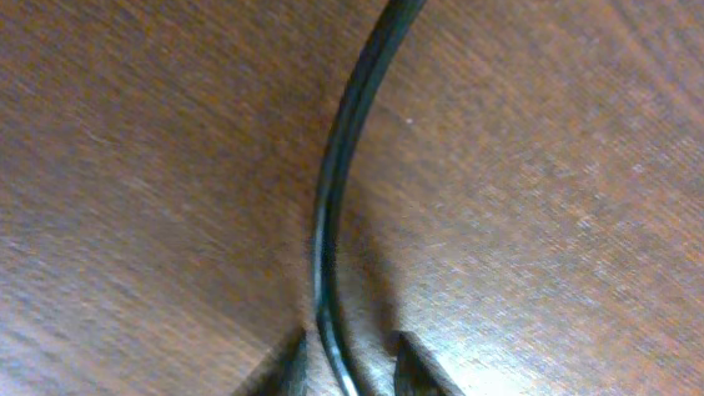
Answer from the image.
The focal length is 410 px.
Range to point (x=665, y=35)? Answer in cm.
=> Its depth is about 9.4 cm.
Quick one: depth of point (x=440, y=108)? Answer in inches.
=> I'd estimate 3.7 in.
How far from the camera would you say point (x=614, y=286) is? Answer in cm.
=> Depth: 10.8 cm.
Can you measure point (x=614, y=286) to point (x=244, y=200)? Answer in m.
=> Looks like 0.101 m.
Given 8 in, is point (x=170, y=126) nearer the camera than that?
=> Yes
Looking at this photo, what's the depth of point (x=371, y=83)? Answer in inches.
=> Point (x=371, y=83) sits about 3.3 in away.
